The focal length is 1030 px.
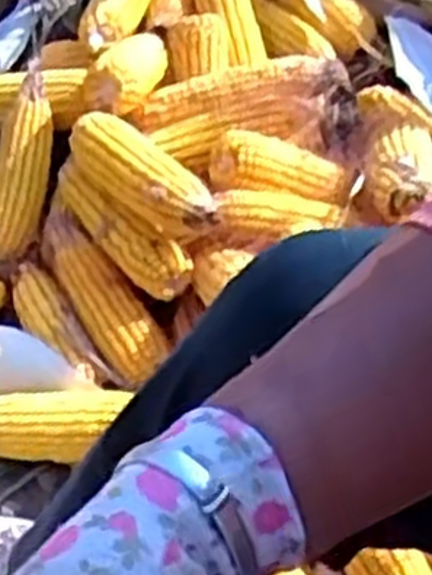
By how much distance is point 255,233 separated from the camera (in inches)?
33.62

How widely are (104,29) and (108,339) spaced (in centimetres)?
35.6

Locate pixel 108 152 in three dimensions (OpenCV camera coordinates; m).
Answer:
(-0.094, -0.118, 0.890)

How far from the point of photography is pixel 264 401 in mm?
325

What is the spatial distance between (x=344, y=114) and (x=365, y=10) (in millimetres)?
146

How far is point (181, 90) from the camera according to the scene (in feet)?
3.229

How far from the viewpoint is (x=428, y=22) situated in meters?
1.150

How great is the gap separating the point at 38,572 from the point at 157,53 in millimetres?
792

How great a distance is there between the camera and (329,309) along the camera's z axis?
351 mm

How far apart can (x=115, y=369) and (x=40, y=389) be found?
0.215 ft

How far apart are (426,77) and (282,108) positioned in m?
0.206

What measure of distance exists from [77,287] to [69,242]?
0.184 ft

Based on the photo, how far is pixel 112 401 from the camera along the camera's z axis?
2.683ft

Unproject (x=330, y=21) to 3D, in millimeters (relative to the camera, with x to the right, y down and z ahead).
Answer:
(120, -281, 1104)

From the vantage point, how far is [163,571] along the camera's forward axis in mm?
280

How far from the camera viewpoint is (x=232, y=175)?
0.895 meters

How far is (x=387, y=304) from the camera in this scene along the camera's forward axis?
0.345 m

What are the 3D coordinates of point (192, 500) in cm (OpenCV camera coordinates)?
(-0.7, 6.1, 29.3)

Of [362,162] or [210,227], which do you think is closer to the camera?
[210,227]
